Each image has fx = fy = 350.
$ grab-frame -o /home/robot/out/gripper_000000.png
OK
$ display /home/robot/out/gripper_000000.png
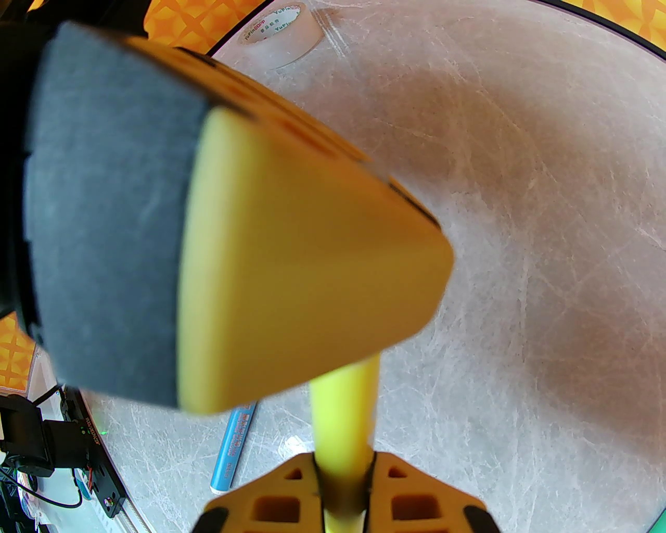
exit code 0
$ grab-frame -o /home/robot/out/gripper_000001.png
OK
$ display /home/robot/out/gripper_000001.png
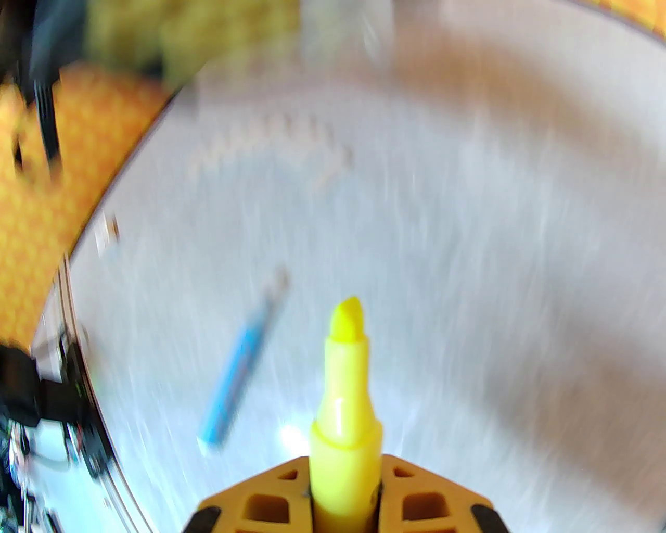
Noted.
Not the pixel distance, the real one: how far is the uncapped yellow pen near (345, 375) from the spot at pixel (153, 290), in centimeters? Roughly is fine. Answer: A string stretched from the uncapped yellow pen near (345, 375) to the spot at pixel (153, 290) would measure 30 cm.
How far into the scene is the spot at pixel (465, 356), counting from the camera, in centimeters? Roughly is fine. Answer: The camera sees the spot at pixel (465, 356) at a depth of 17 cm.
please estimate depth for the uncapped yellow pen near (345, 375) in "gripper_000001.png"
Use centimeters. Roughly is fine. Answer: The estimated depth of the uncapped yellow pen near (345, 375) in "gripper_000001.png" from the camera is 6 cm.
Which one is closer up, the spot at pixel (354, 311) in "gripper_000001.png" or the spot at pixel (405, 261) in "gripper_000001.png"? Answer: The spot at pixel (354, 311) in "gripper_000001.png" and the spot at pixel (405, 261) in "gripper_000001.png" differ in depth, and the closer of them is the spot at pixel (354, 311) in "gripper_000001.png".
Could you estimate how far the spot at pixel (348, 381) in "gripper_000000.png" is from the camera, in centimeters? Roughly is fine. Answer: Measured from the camera, the spot at pixel (348, 381) in "gripper_000000.png" is 7 cm away.
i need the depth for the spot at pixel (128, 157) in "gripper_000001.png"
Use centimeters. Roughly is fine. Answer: The spot at pixel (128, 157) in "gripper_000001.png" appears at a camera distance of 46 cm.
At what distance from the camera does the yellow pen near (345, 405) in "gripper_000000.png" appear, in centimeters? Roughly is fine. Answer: The yellow pen near (345, 405) in "gripper_000000.png" lies at roughly 7 cm from the camera.
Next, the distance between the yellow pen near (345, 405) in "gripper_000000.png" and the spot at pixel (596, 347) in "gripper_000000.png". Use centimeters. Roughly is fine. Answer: Measured point to point, the yellow pen near (345, 405) in "gripper_000000.png" and the spot at pixel (596, 347) in "gripper_000000.png" are 17 cm apart.
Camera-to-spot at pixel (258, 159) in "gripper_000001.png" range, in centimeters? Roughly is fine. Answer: The spot at pixel (258, 159) in "gripper_000001.png" lies at roughly 29 cm from the camera.
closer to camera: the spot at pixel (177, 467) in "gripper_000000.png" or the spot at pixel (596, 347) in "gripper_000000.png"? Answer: Between the spot at pixel (596, 347) in "gripper_000000.png" and the spot at pixel (177, 467) in "gripper_000000.png", the nearer to the camera turns out to be the spot at pixel (596, 347) in "gripper_000000.png".
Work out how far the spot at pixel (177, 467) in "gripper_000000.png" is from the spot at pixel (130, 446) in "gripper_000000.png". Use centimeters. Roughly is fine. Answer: Taking depth into account, the spot at pixel (177, 467) in "gripper_000000.png" and the spot at pixel (130, 446) in "gripper_000000.png" are 8 cm apart.
